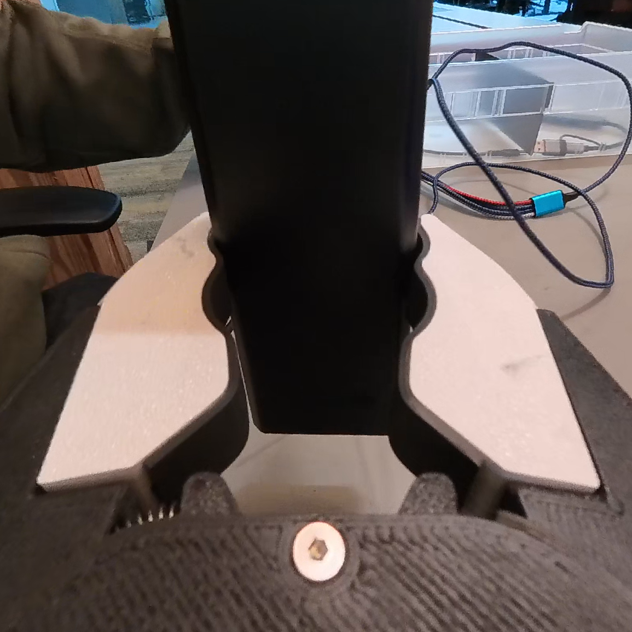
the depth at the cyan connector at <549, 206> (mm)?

339

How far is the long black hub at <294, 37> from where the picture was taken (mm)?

70

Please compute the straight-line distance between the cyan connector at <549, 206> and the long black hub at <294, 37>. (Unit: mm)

331

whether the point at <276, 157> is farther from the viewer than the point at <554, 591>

Yes

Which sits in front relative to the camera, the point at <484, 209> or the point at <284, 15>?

point at <284, 15>

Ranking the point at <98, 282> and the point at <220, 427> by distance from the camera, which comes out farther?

point at <98, 282>

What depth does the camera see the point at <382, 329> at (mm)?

114

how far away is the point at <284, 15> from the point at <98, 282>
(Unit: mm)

400

